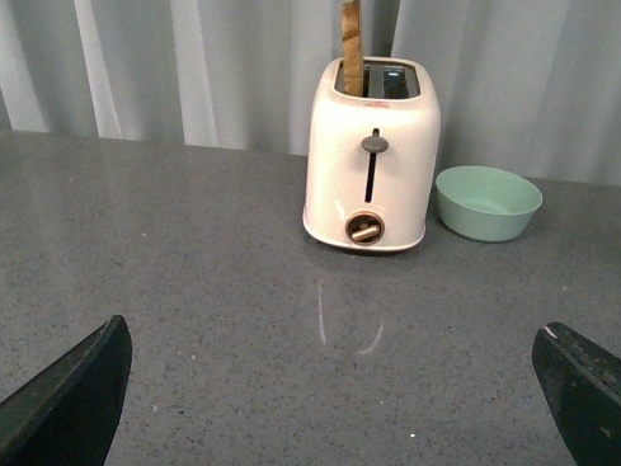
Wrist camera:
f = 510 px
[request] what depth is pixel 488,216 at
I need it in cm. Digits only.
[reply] 56.2
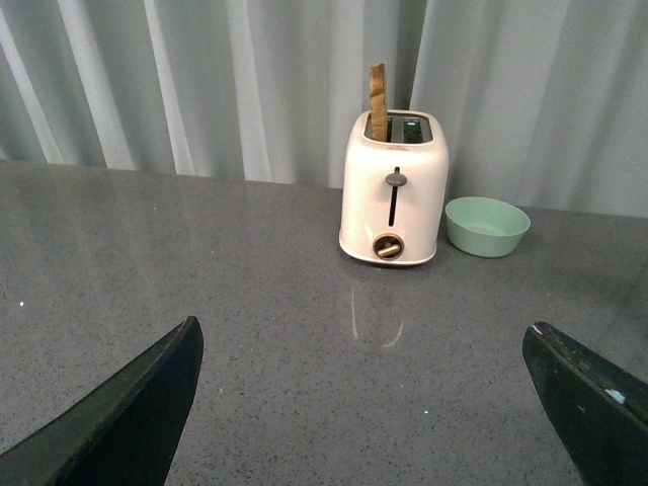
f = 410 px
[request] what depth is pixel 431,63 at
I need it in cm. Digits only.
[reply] 60.2
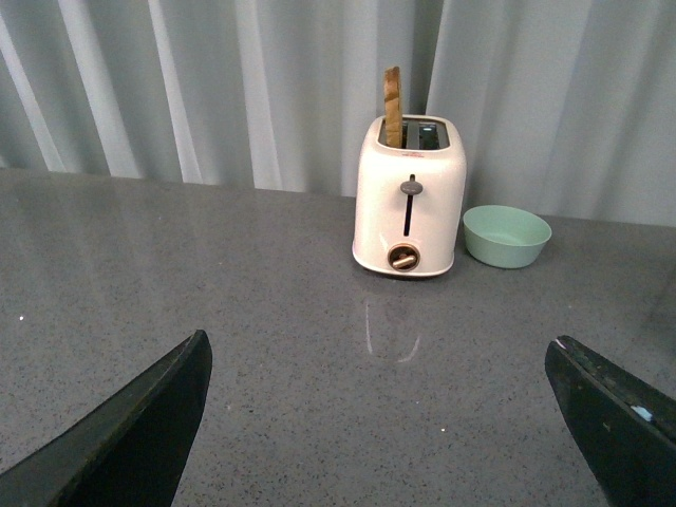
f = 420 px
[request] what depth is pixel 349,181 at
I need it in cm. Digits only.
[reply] 75.3
